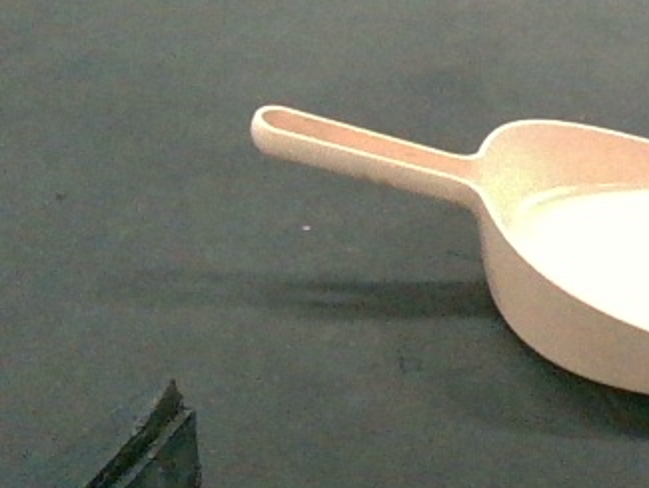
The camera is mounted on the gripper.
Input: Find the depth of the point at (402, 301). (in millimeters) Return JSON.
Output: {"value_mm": 466}
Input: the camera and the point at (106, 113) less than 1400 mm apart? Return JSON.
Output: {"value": true}
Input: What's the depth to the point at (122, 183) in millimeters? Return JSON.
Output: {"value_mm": 596}
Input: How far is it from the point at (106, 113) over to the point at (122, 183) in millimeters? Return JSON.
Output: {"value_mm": 130}
